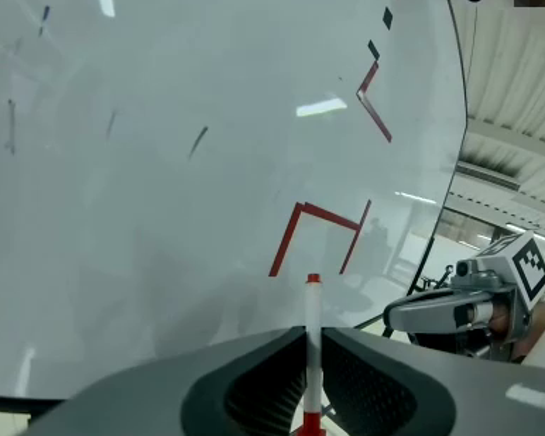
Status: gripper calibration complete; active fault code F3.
Compared with the whiteboard marker near (x=314, y=356), is the point at (x=314, y=226) closer to the camera?
=> no
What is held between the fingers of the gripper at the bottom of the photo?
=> A whiteboard marker
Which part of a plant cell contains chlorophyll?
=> Chlorophyll is contained in the chloroplasts of a plant cell.
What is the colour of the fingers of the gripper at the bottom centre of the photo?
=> Black
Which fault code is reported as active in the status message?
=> The active fault code is F3.
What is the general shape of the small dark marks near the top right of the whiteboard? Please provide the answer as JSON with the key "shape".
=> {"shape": "diamond"}
